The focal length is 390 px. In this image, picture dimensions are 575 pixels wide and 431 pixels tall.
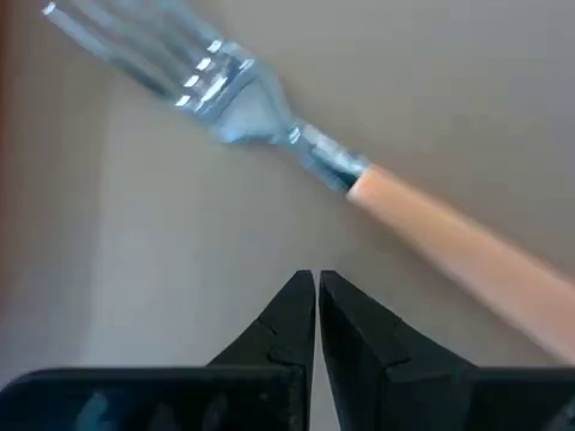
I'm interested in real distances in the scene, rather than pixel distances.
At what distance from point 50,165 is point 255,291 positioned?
0.072m

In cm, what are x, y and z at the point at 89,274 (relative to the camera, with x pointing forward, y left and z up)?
(11.5, 5.9, -1.8)

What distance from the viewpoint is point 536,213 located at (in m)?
0.106

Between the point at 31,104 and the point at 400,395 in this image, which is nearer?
the point at 400,395

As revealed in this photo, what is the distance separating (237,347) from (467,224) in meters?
0.075

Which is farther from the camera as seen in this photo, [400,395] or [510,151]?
[510,151]

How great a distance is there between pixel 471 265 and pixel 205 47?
9.6 centimetres

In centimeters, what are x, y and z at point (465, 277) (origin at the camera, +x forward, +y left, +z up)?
(10.8, -4.9, -1.7)

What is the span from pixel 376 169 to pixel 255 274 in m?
0.045

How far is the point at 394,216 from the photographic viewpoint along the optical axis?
107 millimetres

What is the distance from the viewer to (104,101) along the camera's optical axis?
0.112 m

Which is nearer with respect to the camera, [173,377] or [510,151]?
[173,377]

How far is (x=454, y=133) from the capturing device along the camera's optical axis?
10.8 centimetres

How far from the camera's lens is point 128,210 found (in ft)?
0.372

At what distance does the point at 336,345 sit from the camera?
8.3 cm

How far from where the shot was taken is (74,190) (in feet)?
0.374

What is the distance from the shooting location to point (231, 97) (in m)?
0.109

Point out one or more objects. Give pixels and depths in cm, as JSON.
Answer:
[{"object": "fork", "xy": [255, 101], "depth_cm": 10.9}, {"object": "handle", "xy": [398, 204], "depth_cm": 10.7}]
